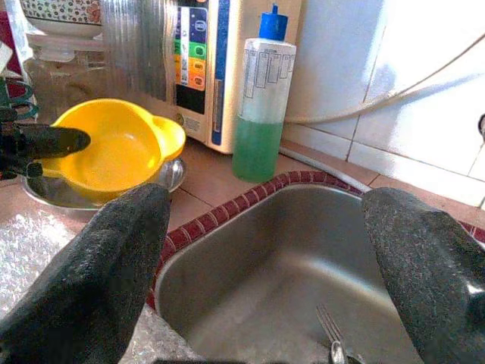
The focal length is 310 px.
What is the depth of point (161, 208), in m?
0.092
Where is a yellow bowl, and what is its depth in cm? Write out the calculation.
Position in the image: (133, 140)
Opposite edges: (90, 199), (132, 103)
Size in pixels = √((132 − 90)² + (199 − 103)²) = 105 px
Actual size ≈ 10.7 cm
Depth = focal length × actual size / size in pixels = 310 × 10.7 / 105 = 31.6 cm
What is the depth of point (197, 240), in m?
0.304
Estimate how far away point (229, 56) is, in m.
0.365
